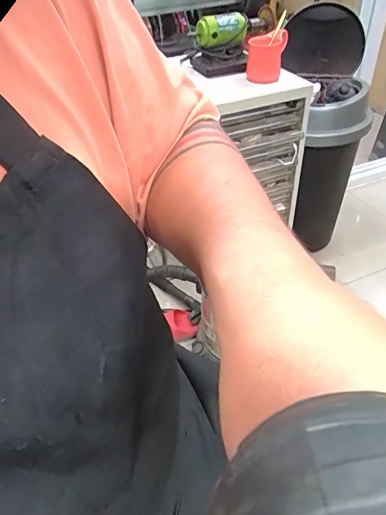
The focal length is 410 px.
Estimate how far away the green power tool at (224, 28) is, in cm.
108.0
